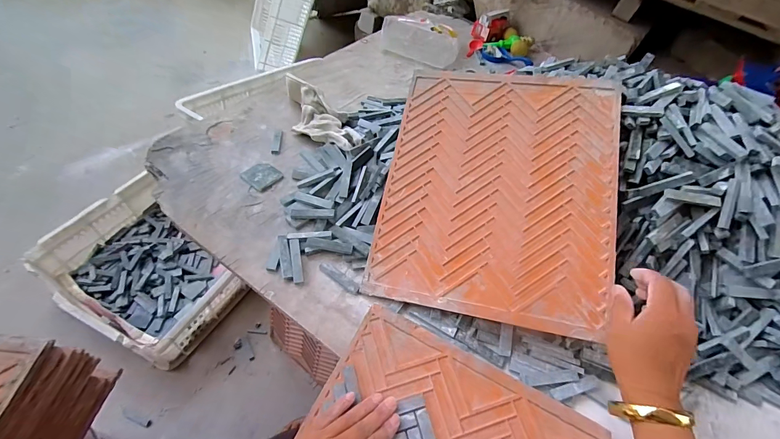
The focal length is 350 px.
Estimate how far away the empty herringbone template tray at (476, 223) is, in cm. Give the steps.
Opposite edges: (491, 74), (493, 321)
Actual size ~ 32.8 cm
Size in the image = sqrt((493 - 491)**2 + (321 - 74)**2) = 247 px
Depth = focal length * actual size / size in the image = 350 * 32.8 / 247 = 46.5 cm
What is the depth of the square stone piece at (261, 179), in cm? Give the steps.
Opposite edges: (248, 185), (276, 168)
Actual size ~ 5.3 cm
Size in the image = sqrt((276 - 248)**2 + (185 - 168)**2) = 33 px
Depth = focal length * actual size / size in the image = 350 * 5.3 / 33 = 56.2 cm
